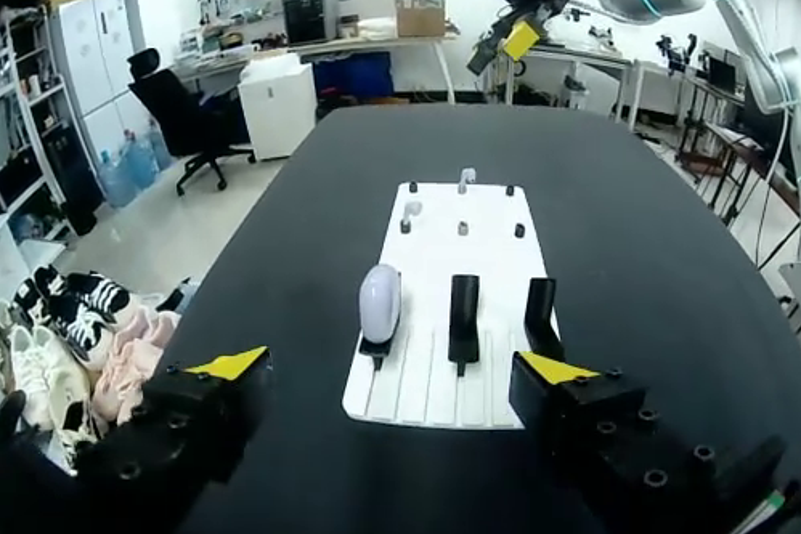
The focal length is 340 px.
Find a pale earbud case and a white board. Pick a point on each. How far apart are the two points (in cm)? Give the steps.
Pale earbud case: at (381, 300), depth: about 22.1 cm
White board: at (421, 390), depth: about 21.7 cm
Offset across the image: about 7.1 cm
Depth offset = 22.1 - 21.7 = 0.4 cm
Total distance = sqrt(offset across the image^2 + depth offset^2) = sqrt(7.1^2 + 0.4^2) = 7.1 cm
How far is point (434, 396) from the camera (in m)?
0.21
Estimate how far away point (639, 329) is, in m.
0.24
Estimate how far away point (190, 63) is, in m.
2.39
